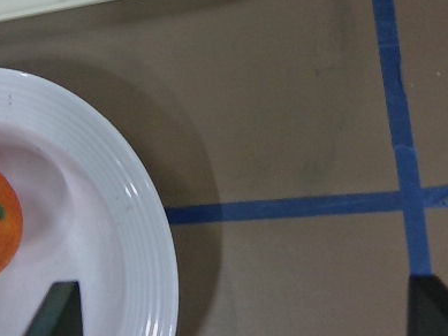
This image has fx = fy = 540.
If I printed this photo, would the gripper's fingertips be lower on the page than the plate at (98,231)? Yes.
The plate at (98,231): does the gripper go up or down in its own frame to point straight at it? Move down.
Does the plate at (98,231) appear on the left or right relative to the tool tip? That's left.
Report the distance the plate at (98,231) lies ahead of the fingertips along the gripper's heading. Close to 0.13 m.
